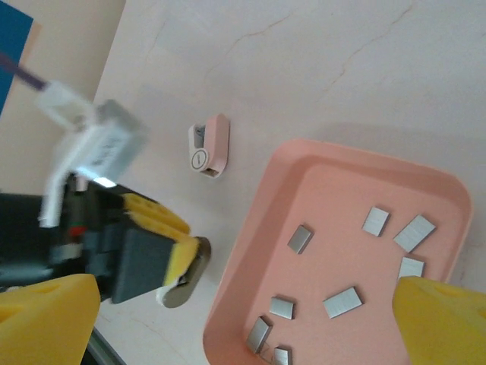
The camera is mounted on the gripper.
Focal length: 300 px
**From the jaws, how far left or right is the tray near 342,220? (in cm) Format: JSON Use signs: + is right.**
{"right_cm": 7.3}

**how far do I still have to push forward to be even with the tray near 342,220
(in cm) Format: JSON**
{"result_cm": 11.8}

